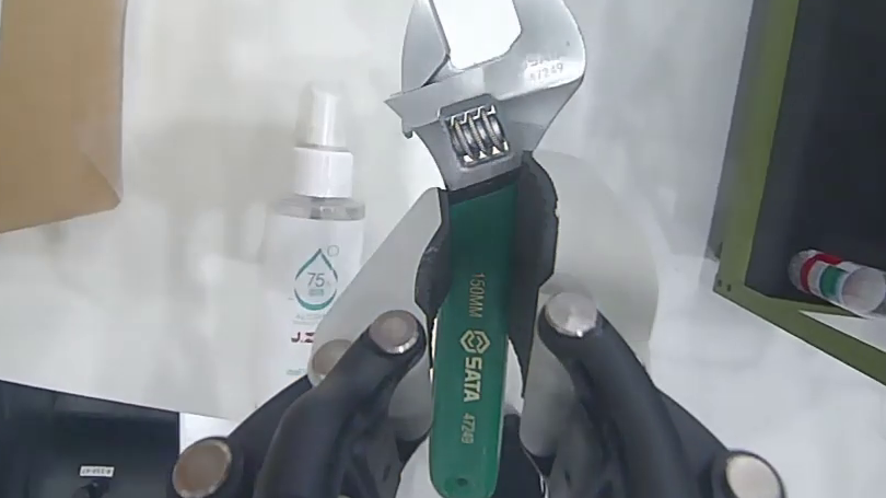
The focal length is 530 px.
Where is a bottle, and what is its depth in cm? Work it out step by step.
Location: (316, 223)
Opposite edges: (265, 241), (361, 249)
Size in pixels = √((361 − 265)² + (249 − 241)²) = 96 px
Actual size ≈ 4.3 cm
Depth = focal length × actual size / size in pixels = 530 × 4.3 / 96 = 23.7 cm
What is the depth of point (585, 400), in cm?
8.1
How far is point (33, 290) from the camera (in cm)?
23.5
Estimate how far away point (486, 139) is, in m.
0.12
